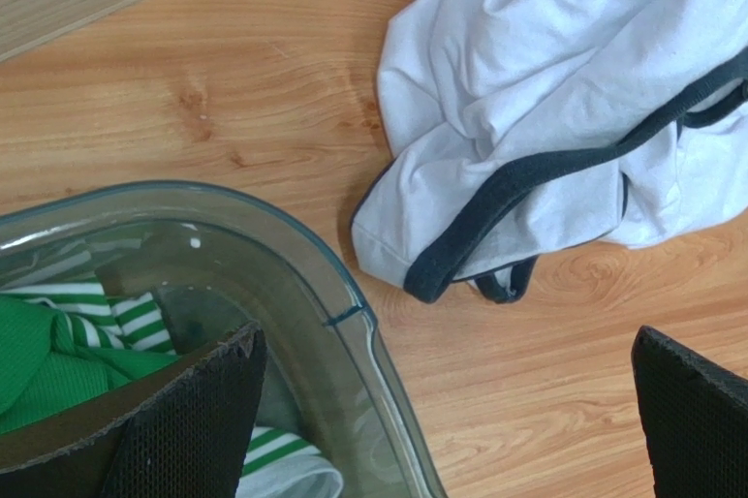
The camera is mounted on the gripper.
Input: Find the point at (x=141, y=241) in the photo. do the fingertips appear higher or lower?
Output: Lower.
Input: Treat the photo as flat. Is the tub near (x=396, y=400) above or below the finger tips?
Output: Below.
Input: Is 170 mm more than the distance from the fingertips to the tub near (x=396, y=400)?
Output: Yes.
